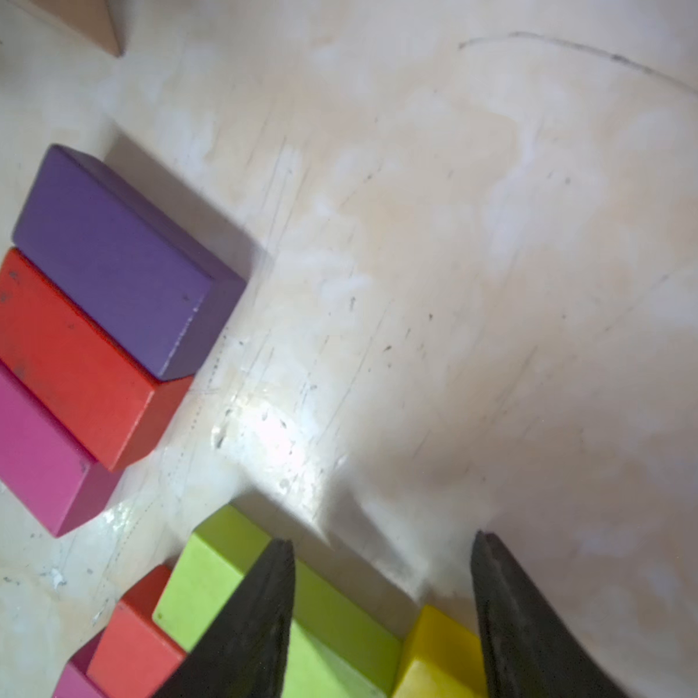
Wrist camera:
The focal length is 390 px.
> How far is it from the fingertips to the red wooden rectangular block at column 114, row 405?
3.2in away.
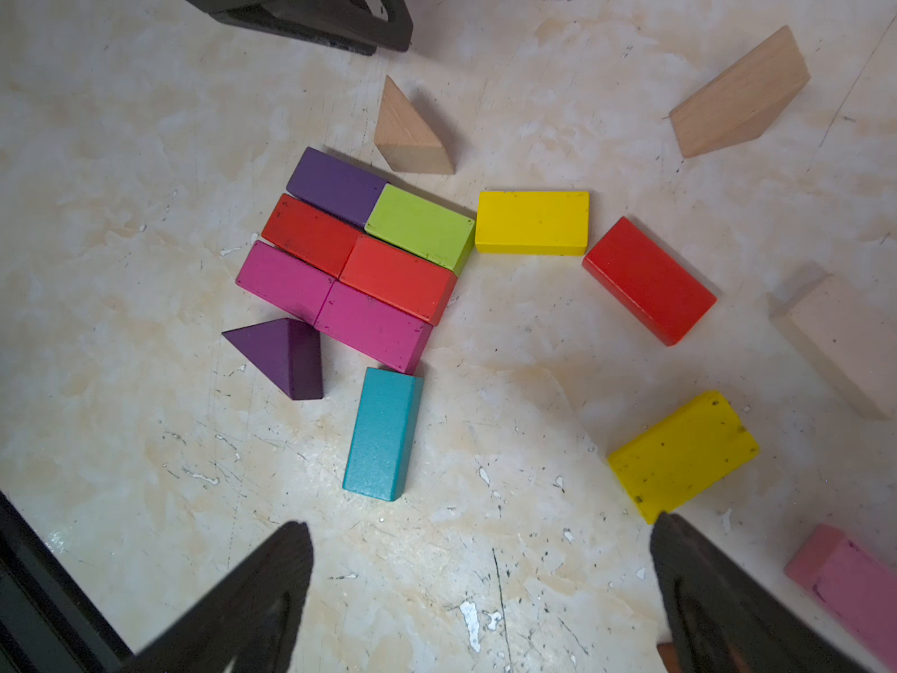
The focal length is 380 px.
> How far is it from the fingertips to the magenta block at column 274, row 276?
7.7in away.
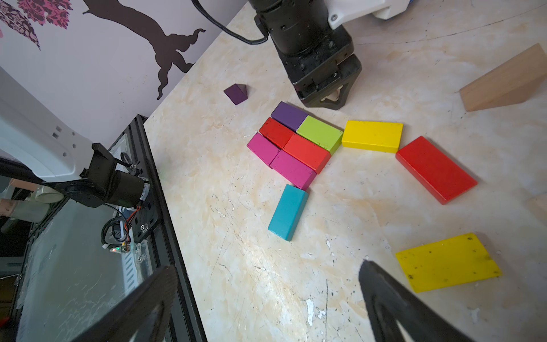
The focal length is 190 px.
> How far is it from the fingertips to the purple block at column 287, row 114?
9.6in away.
